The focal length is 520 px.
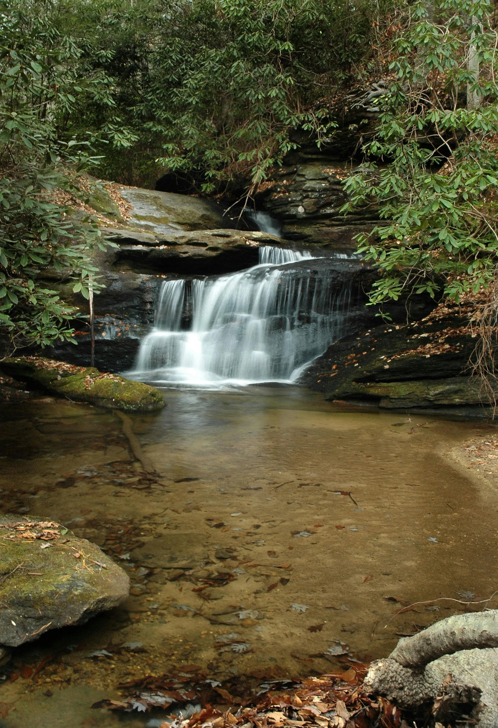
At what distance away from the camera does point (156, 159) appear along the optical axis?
17.7m

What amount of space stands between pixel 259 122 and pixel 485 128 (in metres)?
10.2

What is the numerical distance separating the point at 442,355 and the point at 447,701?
827 cm

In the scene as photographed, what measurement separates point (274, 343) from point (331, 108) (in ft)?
30.0

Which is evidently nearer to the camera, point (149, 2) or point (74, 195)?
point (74, 195)

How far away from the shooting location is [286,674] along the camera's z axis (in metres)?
2.54

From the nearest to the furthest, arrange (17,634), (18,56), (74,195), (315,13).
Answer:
(17,634) → (18,56) → (74,195) → (315,13)

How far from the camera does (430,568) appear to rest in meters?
3.54

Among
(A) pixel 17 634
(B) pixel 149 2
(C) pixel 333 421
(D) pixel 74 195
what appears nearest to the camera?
(A) pixel 17 634

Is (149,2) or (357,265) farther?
(149,2)

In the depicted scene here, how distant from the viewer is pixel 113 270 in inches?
501

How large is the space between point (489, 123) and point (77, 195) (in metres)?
5.86

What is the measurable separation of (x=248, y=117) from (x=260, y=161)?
5.32 feet

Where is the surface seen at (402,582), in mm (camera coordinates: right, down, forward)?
(994, 1419, 3354)

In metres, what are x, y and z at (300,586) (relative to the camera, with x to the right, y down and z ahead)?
(0.33, 1.42, 3.31)

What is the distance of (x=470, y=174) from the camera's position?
285 inches

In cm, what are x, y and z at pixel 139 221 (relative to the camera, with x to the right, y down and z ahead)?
(-328, -426, 1545)

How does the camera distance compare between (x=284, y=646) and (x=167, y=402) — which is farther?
(x=167, y=402)

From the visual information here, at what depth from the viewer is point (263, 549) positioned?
12.3ft

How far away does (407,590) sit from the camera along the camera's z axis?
3.26 m

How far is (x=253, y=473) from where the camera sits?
17.7 ft

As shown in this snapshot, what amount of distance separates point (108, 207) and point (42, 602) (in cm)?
1386

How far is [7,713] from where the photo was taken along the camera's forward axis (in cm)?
224
